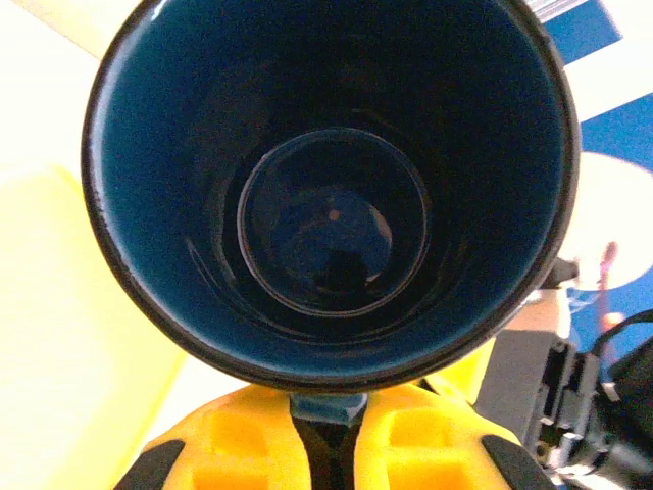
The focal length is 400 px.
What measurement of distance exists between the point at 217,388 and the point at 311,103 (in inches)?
19.43

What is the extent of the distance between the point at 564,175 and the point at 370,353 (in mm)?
45

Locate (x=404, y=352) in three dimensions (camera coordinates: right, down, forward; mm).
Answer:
(13, 18, 68)

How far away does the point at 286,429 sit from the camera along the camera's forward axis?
0.067 metres

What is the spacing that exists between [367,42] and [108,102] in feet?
0.195

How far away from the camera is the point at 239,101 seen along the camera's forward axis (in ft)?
0.343

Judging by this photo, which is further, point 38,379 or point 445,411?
point 38,379

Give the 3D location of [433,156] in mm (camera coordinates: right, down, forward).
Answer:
(30, -25, 115)

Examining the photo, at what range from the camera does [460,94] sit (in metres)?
0.094

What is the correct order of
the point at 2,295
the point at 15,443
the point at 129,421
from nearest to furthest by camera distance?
the point at 15,443
the point at 2,295
the point at 129,421

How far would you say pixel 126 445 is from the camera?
1.238 ft

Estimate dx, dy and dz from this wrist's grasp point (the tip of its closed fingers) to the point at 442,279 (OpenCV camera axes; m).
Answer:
(0.030, -0.025, 0.016)

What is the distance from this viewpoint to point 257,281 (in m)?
0.126

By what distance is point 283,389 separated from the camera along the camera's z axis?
6.5 centimetres

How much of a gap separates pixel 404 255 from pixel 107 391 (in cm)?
37.4

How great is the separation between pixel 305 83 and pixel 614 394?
261 mm

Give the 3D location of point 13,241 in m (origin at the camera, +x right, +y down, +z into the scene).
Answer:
(-0.281, -0.003, 0.356)

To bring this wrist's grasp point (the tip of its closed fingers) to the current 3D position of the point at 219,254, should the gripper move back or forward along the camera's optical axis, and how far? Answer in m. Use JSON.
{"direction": "forward", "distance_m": 0.020}

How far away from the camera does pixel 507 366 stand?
0.183 meters

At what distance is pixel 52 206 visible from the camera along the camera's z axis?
405mm

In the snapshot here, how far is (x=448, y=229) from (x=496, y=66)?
0.155ft

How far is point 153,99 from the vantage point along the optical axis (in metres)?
0.082

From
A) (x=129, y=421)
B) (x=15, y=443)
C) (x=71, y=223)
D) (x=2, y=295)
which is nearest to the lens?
(x=15, y=443)

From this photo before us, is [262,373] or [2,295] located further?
[2,295]

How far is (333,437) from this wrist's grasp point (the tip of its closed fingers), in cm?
1.8

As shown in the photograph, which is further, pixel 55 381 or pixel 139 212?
pixel 55 381

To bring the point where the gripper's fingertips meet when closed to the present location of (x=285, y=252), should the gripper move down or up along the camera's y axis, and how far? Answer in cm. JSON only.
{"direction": "up", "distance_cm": 3.2}
